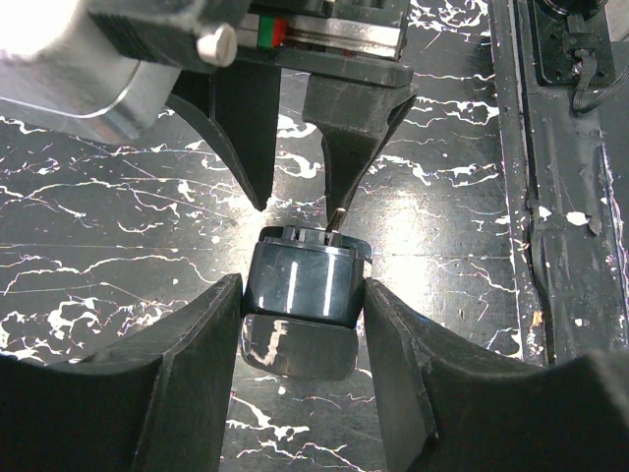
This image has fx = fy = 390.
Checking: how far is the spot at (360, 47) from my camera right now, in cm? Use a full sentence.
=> Relative to the camera, the spot at (360, 47) sits at a depth of 9.6 cm.
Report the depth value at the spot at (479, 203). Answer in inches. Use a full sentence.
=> In this image, the depth of the spot at (479, 203) is roughly 13.4 in.
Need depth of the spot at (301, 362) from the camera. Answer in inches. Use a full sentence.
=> The distance between the lens and the spot at (301, 362) is 4.8 in.
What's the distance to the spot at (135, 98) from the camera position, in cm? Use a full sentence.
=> The estimated depth of the spot at (135, 98) from the camera is 6.3 cm.
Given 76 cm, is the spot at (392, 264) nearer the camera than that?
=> yes
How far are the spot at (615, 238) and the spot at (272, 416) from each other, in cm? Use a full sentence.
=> The distance from the spot at (615, 238) to the spot at (272, 416) is 37.3 cm.
